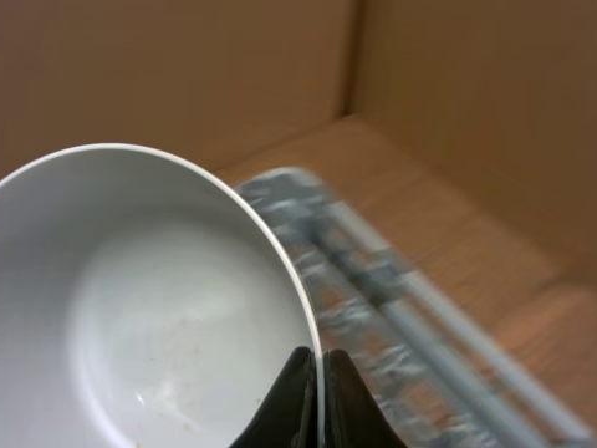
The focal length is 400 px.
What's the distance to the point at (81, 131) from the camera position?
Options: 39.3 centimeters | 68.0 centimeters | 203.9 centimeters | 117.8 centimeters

39.3 centimeters

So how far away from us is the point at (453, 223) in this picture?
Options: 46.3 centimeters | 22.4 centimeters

46.3 centimeters

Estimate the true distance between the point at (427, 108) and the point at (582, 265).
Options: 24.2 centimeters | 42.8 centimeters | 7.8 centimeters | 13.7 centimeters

24.2 centimeters

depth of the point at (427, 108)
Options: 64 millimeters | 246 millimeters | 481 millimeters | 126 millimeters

481 millimeters

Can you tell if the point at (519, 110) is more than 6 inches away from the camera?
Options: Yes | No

Yes

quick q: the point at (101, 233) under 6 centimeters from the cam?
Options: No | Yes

No

